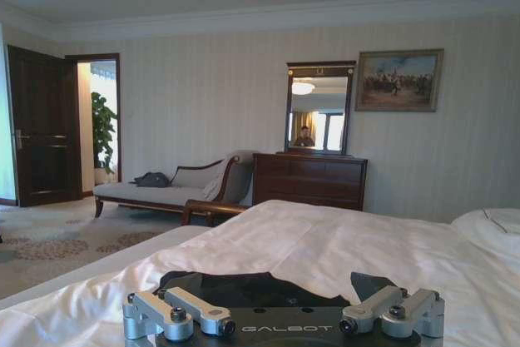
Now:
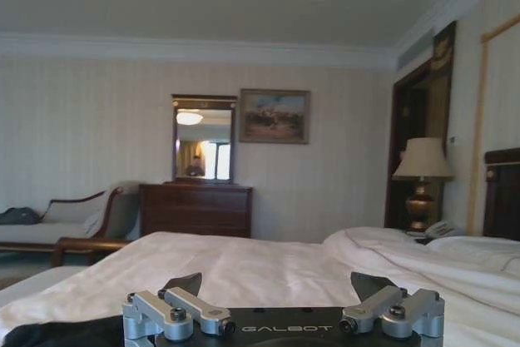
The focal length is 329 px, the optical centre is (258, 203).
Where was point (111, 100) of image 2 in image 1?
[231, 72]
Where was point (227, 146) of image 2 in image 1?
[340, 116]
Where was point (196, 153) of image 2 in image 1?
[306, 123]
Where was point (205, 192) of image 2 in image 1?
[318, 163]
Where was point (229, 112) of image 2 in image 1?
[345, 79]
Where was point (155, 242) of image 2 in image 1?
[272, 209]
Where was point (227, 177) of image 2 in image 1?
[339, 148]
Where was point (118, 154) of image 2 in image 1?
[235, 124]
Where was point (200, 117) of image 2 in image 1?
[312, 87]
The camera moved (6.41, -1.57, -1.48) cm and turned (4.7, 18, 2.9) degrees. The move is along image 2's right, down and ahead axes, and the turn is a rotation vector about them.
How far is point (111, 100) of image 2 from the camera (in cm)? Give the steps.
In image 1: (231, 72)
Lens distortion: small
Without the rotation = (231, 72) rotated by (-4.7, -18, -2.9) degrees = (116, 98)
Disparity in x = 116 − 111 = 5 px, too small to triangulate
Depth by eye ≈ 351.6 cm
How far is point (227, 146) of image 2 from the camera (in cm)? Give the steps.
In image 1: (340, 116)
Lens distortion: small
Without the rotation = (340, 116) rotated by (-4.7, -18, -2.9) degrees = (231, 145)
Disparity in x = 231 − 227 = 4 px, too small to triangulate
Depth by eye ≈ 355.3 cm
